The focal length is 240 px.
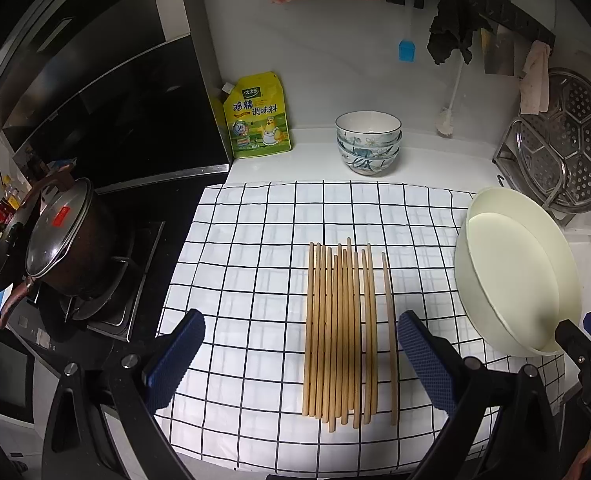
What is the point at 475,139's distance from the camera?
440mm

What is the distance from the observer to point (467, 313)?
0.26m

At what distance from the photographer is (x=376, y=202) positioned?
1.273 feet

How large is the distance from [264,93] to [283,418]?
0.54 meters

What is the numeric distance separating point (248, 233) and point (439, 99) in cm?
48.3

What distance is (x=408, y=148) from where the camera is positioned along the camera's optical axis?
48.7cm

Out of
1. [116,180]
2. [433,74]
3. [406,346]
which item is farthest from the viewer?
[116,180]

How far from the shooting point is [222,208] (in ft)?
1.34

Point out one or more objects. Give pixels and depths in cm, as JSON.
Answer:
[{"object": "checked cloth", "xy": [243, 256], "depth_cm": 35.7}, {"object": "wooden chopsticks", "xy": [343, 330], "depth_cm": 28.1}]

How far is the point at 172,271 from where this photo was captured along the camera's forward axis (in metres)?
0.36

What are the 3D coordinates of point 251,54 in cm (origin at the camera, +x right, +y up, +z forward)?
(-8.6, 35.3, 35.2)

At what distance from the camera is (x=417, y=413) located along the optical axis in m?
0.21

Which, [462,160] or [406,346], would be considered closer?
[406,346]

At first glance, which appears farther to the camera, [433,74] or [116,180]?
[116,180]

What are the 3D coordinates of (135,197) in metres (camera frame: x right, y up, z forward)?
(-0.385, 0.103, 0.480)

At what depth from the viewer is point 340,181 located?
0.41 m

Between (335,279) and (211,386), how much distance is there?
22.0 centimetres

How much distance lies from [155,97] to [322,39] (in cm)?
32.5
